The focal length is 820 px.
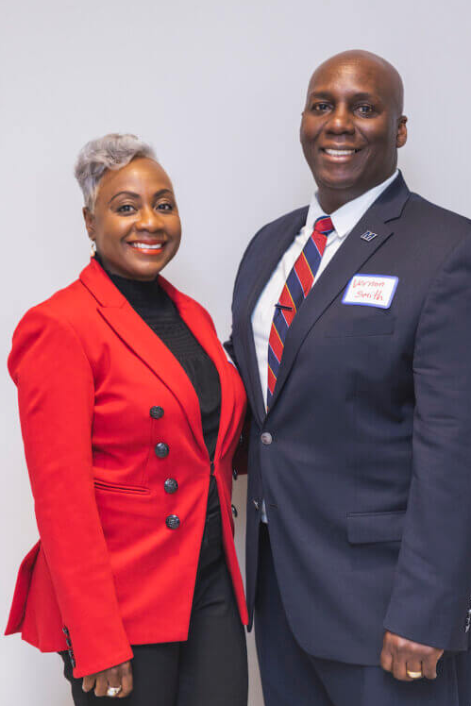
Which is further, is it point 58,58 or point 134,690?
point 58,58

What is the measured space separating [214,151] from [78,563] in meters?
1.22

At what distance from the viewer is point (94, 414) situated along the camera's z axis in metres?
1.60

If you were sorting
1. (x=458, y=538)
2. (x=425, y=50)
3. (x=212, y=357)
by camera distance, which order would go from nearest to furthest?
(x=458, y=538)
(x=212, y=357)
(x=425, y=50)

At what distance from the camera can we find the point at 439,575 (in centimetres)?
150

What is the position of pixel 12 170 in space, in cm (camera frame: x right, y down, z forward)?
(-62, -50, 230)

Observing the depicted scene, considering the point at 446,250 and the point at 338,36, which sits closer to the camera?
the point at 446,250

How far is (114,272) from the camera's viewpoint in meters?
1.76

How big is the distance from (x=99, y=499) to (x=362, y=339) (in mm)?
607

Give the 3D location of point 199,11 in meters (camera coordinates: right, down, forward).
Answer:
(-0.10, -0.91, 2.24)

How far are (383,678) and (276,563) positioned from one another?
0.31 meters

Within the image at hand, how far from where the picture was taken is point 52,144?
229cm

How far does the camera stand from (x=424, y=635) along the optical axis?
1494 millimetres

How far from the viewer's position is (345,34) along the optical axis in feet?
7.23

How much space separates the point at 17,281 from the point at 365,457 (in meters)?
1.20

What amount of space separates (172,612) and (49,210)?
1.21m

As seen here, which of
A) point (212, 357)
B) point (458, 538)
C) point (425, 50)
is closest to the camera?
point (458, 538)

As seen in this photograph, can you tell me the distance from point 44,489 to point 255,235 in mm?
907

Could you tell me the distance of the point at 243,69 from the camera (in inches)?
88.2

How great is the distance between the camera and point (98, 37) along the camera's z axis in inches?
89.4

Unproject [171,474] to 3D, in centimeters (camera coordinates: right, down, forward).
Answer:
(-13, 24, 164)

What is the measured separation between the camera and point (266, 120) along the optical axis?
7.39 feet
